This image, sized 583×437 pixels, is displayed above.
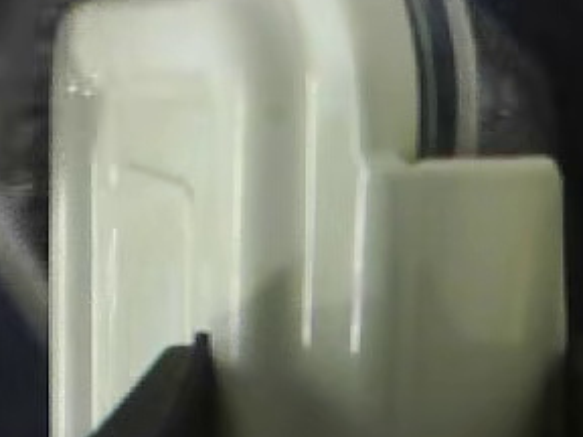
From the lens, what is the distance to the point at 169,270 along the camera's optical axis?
12.2 cm

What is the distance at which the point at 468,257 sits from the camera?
3.75 inches

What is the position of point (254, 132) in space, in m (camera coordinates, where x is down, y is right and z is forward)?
(-0.009, -0.004, 0.102)

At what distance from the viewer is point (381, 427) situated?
9.4 cm

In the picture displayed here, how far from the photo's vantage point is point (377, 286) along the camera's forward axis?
0.094 meters

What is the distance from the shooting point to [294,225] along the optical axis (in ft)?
0.330

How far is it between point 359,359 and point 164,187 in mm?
39

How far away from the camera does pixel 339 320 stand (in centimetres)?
9.6

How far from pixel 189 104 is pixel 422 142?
2.9cm

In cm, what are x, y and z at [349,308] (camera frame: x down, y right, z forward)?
(0.9, 0.6, 9.6)

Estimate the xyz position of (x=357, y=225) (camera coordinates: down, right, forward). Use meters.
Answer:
(0.001, 0.006, 0.095)

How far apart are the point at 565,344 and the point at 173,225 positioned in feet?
0.157

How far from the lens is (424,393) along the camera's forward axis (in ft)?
0.310

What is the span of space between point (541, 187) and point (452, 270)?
0.013 meters

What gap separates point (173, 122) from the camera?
0.389 ft

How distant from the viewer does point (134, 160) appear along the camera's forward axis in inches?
5.11

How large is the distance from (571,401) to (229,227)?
0.131ft
